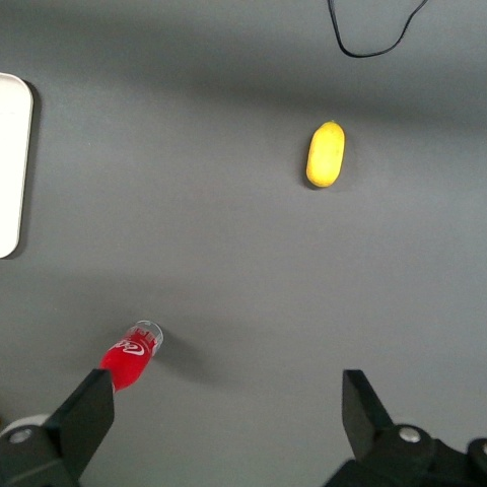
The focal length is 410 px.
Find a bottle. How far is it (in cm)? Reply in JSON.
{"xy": [129, 355], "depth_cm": 49.0}
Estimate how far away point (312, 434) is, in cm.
62.8
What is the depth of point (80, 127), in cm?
56.4
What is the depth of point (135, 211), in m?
0.576
